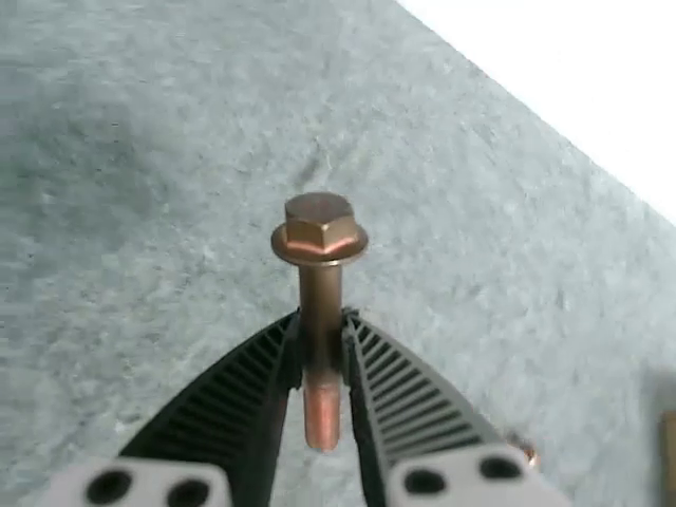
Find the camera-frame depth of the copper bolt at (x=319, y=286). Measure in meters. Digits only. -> 0.118
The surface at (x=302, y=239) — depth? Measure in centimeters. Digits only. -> 11.2
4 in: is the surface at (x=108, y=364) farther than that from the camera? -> yep
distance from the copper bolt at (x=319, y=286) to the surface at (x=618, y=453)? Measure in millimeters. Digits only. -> 317
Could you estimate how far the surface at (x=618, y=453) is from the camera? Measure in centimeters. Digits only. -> 32.9
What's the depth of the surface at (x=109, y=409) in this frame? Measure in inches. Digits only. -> 9.4
